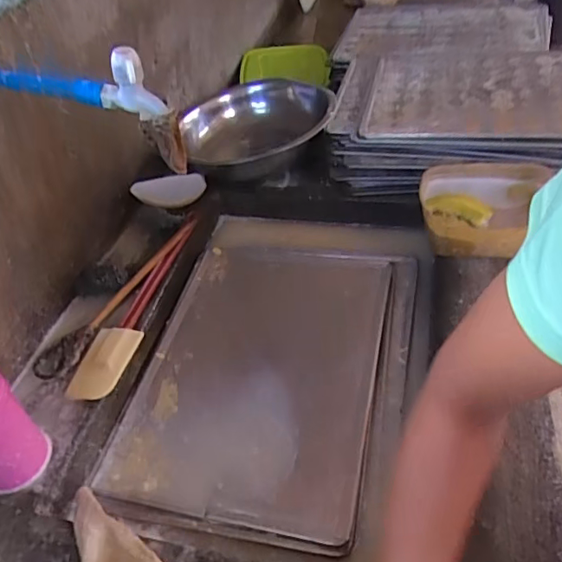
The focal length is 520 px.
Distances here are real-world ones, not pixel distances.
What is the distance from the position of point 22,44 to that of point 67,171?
0.19 m

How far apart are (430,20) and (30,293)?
108.4cm

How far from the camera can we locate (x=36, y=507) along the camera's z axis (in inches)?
23.15

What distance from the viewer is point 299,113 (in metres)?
1.06

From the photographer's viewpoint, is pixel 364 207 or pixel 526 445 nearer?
pixel 526 445

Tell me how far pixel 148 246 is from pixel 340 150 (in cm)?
37.4

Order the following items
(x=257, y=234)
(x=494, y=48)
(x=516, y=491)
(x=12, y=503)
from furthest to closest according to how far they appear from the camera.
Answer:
(x=494, y=48) → (x=257, y=234) → (x=12, y=503) → (x=516, y=491)

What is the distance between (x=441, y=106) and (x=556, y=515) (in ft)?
2.24

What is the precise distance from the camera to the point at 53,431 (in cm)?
65.9

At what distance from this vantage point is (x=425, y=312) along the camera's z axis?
809mm

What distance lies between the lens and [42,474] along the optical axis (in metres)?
0.61

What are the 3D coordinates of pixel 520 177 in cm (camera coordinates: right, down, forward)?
(38.3, -16.6, 82.9)

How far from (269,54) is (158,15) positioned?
1.516 feet

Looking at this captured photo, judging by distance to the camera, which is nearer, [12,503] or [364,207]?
[12,503]

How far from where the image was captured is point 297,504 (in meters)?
0.61

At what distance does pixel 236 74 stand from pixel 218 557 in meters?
1.25

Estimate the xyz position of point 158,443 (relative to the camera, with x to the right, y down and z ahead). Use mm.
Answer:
(-160, 213, 680)

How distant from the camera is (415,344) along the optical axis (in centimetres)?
77.5

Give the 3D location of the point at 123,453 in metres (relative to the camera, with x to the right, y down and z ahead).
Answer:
(-0.204, 0.223, 0.674)

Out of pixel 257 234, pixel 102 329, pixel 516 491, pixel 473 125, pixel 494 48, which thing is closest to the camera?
pixel 516 491

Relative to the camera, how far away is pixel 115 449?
26.69 inches

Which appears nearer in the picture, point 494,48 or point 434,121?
point 434,121

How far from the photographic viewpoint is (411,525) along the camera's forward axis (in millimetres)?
361
